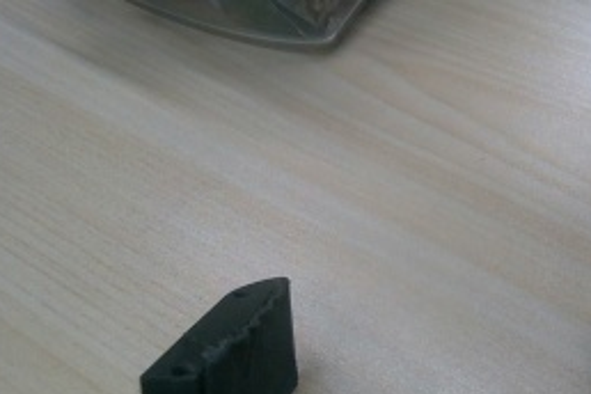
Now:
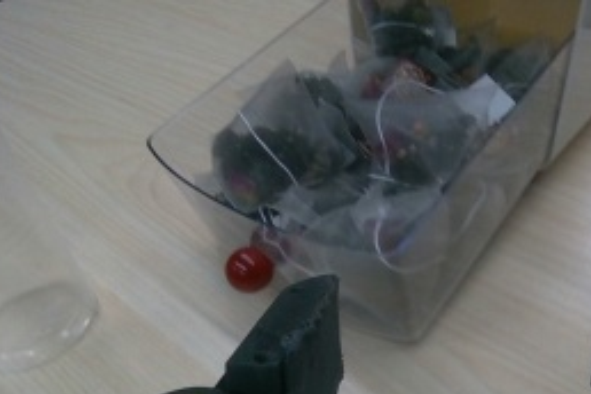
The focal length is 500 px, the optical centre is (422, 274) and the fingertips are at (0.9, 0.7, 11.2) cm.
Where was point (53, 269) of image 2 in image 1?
out of view
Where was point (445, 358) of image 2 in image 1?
[368, 66]
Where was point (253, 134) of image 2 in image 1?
out of view
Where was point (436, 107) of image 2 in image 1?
out of view
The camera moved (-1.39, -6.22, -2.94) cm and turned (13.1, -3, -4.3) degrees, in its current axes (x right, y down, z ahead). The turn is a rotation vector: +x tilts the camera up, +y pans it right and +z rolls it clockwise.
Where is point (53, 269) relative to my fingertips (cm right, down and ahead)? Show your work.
Same point in image 1: out of view, so can't triangulate
Depth by eye ~ 18.6 cm
Right of the camera ~ -13.9 cm
Down from the camera ~ -0.2 cm
From the fingertips = (right, down, depth) - fingertips = (-13.9, -0.2, 18.6) - (0.9, 0.7, 11.2) = (-14.8, -0.9, 7.4) cm
Would closing now pinch that exact spot? no
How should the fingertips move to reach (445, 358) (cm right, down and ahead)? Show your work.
Same point in image 1: (368, 66)
Lens distortion: small
Without the rotation = (368, 66) rotated by (-13.1, 3, 4.3) degrees = (408, 189)
Shift in y = 189 - 358 = -169 px
Pixels from centre = 189 - 274 = -85 px
Depth = (focal length * move down - pixels from centre * move ahead) / shift = (500 * (-6.22) - (-85) * (-2.94)) / (-169) = (-3110 - 249.9) / (-169) = -3359.9 / (-169) = 19.9 cm
Right of the camera = (x - centre x) * depth / focal length = (445 - 422) * 19.9 / 500 = 0.9 cm
Down from the camera = (y - centre y) * depth / focal length = (358 - 274) * 19.9 / 500 = 3.3 cm
From the fingertips = (right, down, depth) - fingertips = (0.9, 3.3, 19.9) - (0.9, 0.7, 11.2) = (0.0, 2.6, 8.7) cm
Would closing now pinch that exact spot? no
